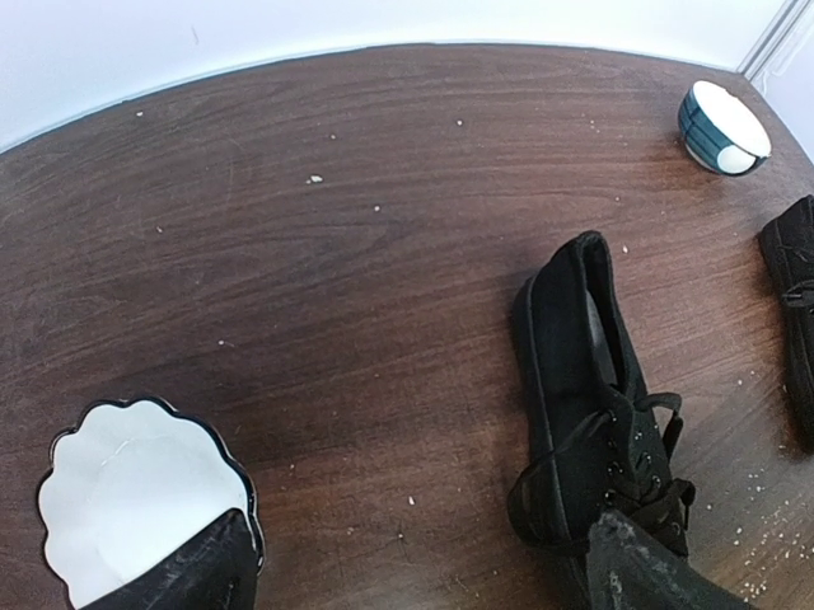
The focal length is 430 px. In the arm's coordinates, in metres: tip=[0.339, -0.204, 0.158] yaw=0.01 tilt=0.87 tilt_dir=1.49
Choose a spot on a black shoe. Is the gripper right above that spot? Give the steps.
Black shoe: at (600, 454)
Going straight down, the gripper lands at: (394, 519)
Offset right in the image ≈ 0.108 m
Offset up in the image ≈ 0.030 m
Image right, in the arm's axes = (cos(yaw), sin(yaw)) = (cos(0.01), sin(0.01)) = (1.000, 0.010)
Image up, in the arm's axes = (-sin(yaw), cos(yaw)) = (-0.010, 1.000)
Move = offset right × image right + offset up × image up = 0.108 × (1.000, 0.010) + 0.030 × (-0.010, 1.000) = (0.108, 0.031) m
New position = tip + move = (0.339, -0.204) + (0.108, 0.031) = (0.447, -0.173) m
Length of the move = √(0.108² + 0.031²) = 0.112 m
Lined up (within 0.02 m)? 0.112 ≥ 0.02, so no
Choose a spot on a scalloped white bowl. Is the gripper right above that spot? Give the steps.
Scalloped white bowl: at (143, 475)
Going straight down, the gripper lands at: (394, 519)
Offset right in the image ≈ -0.151 m
Offset up in the image ≈ 0.011 m
Image right, in the arm's axes = (cos(yaw), sin(yaw)) = (cos(0.01), sin(0.01)) = (1.000, 0.010)
Image up, in the arm's axes = (-sin(yaw), cos(yaw)) = (-0.010, 1.000)
Move = offset right × image right + offset up × image up = -0.151 × (1.000, 0.010) + 0.011 × (-0.010, 1.000) = (-0.151, 0.009) m
New position = tip + move = (0.339, -0.204) + (-0.151, 0.009) = (0.188, -0.195) m
Length of the move = √((-0.151)² + 0.009²) = 0.151 m
Lined up (within 0.02 m)? 0.151 ≥ 0.02, so no
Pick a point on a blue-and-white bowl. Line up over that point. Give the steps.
Blue-and-white bowl: at (725, 136)
Going straight down, the gripper lands at: (394, 519)
Offset right in the image ≈ 0.307 m
Offset up in the image ≈ 0.304 m
Image right, in the arm's axes = (cos(yaw), sin(yaw)) = (cos(0.01), sin(0.01)) = (1.000, 0.010)
Image up, in the arm's axes = (-sin(yaw), cos(yaw)) = (-0.010, 1.000)
Move = offset right × image right + offset up × image up = 0.307 × (1.000, 0.010) + 0.304 × (-0.010, 1.000) = (0.304, 0.307) m
New position = tip + move = (0.339, -0.204) + (0.304, 0.307) = (0.643, 0.103) m
Length of the move = √(0.304² + 0.307²) = 0.432 m
Lined up to begin with (within 0.02 m)? 0.432 ≥ 0.02, so no
